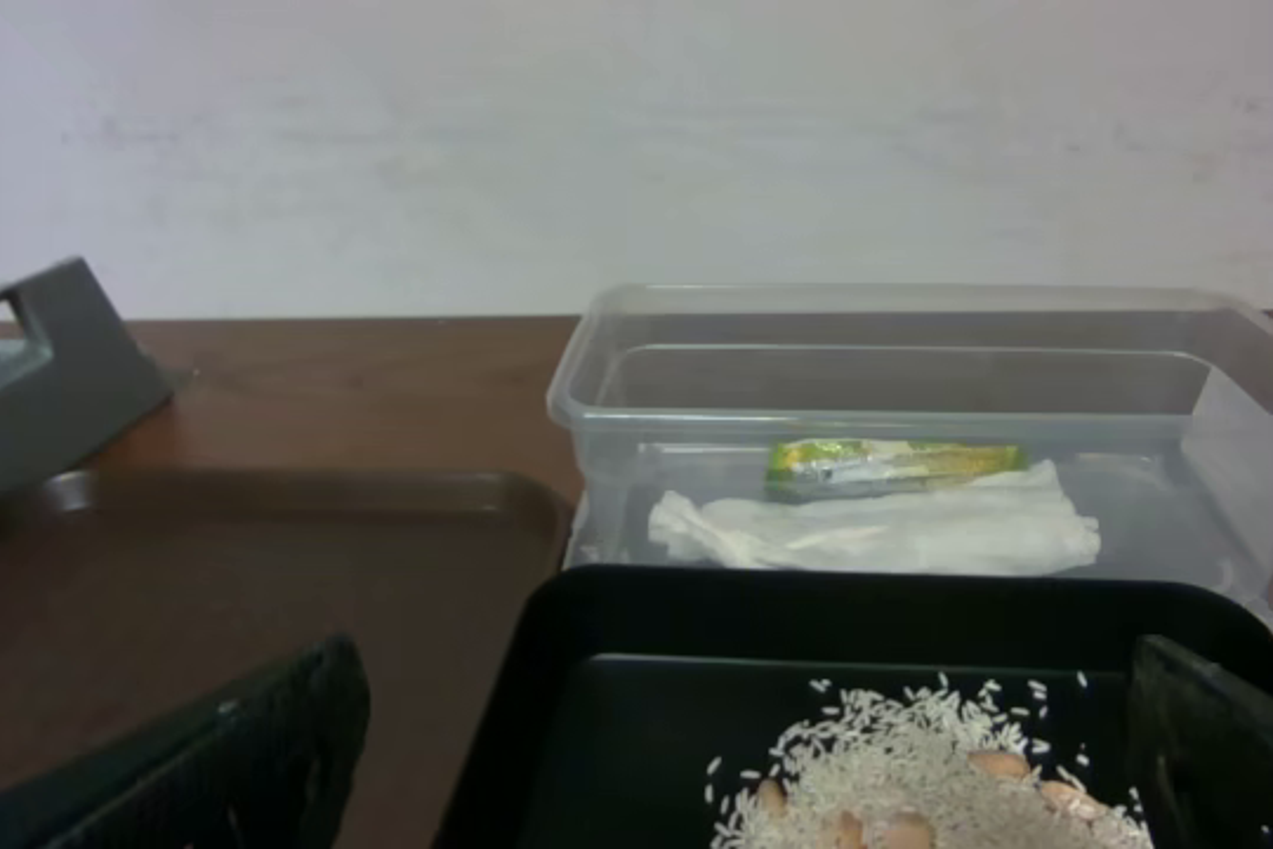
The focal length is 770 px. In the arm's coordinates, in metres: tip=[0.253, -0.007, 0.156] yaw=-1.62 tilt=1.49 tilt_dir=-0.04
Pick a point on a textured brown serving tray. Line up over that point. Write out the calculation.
Textured brown serving tray: at (170, 576)
Going straight down, the gripper lands: below the image
Gap right in the image ≈ -0.267 m
Gap up in the image ≈ 0.201 m
Image right, in the arm's axes = (cos(yaw), sin(yaw)) = (cos(-1.62), sin(-1.62)) = (-0.049, -0.999)
Image up, in the arm's axes = (-sin(yaw), cos(yaw)) = (0.999, -0.049)
Move = gap right × image right + gap up × image up = -0.267 × (-0.049, -0.999) + 0.201 × (0.999, -0.049) = (0.214, 0.257) m
Target = tip + move = (0.253, -0.007) + (0.214, 0.257) = (0.467, 0.250) m
Length of the move = √(0.214² + 0.257²) = 0.334 m
Lined up before moving (within 0.02 m)? 0.334 ≥ 0.02, so no
